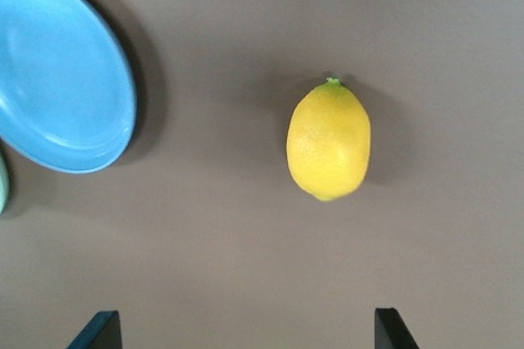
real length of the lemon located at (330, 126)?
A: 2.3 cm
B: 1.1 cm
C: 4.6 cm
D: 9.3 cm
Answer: D
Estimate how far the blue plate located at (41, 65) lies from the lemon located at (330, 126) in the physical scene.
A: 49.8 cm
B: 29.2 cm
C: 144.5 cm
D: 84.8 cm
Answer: B
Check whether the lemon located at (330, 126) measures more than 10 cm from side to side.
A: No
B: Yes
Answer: A
